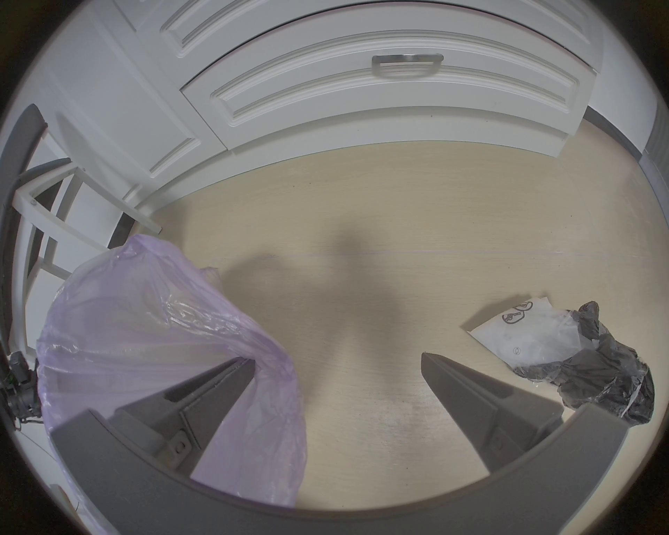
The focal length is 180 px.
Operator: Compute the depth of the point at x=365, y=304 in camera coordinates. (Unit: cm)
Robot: 22.5 cm
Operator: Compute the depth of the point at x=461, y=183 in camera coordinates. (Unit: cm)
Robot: 24.9 cm
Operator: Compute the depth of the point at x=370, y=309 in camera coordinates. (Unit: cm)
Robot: 22.2 cm
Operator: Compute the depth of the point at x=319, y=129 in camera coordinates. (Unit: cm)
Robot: 31.0 cm
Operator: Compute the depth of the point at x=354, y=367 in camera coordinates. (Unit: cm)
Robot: 20.1 cm
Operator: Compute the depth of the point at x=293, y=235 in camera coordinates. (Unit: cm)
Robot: 29.7 cm
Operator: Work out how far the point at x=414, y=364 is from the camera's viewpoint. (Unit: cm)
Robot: 18.3 cm
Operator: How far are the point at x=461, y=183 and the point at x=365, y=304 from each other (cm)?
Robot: 25.9 cm
